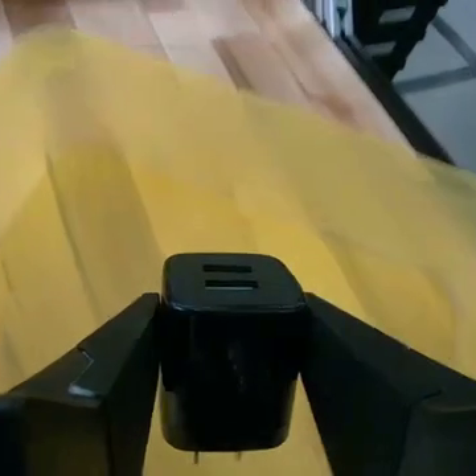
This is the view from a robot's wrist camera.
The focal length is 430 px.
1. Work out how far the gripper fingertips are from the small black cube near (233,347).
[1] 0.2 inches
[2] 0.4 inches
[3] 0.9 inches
[3]
